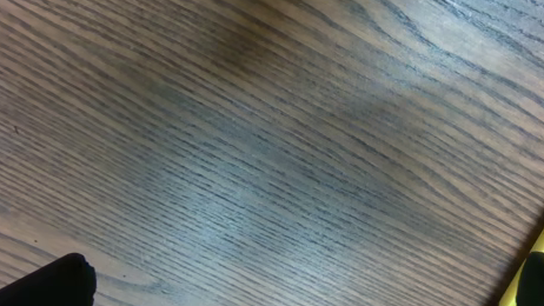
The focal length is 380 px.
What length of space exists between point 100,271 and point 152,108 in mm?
89

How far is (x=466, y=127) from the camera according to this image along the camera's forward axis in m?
0.141

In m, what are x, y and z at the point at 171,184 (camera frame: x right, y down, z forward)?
(-0.043, 0.013, 0.168)

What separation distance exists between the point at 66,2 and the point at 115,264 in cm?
11.7

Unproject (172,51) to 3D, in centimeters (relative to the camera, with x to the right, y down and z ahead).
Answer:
(-3.8, -3.9, 14.7)

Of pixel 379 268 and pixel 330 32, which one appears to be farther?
pixel 379 268

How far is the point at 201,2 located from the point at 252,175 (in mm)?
70

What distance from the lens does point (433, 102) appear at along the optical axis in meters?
0.139

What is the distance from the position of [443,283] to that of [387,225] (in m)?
0.039

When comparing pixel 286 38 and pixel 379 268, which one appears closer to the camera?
pixel 286 38

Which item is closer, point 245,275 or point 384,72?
point 384,72

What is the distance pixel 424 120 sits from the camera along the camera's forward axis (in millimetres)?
142

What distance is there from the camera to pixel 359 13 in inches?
5.20

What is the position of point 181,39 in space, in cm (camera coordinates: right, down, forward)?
(-3.4, -4.3, 14.5)

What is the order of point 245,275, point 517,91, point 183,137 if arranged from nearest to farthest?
point 517,91 → point 183,137 → point 245,275

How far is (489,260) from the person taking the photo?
160 mm

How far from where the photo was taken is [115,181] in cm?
17.1

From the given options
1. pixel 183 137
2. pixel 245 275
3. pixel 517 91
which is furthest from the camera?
pixel 245 275

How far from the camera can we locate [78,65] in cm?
15.4

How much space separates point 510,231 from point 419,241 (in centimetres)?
3.7

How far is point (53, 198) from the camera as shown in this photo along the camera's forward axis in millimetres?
179

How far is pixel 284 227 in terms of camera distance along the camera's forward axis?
16.8 centimetres

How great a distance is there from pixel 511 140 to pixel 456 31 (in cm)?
4.8
